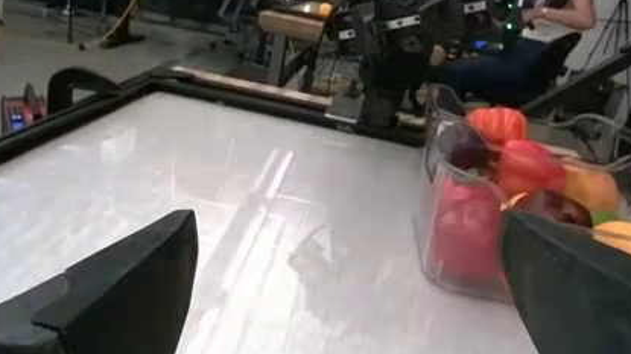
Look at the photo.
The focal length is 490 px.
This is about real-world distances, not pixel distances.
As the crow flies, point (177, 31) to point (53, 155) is 432 cm.
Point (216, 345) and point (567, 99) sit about 62 cm from each other.
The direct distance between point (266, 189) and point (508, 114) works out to 32 cm.
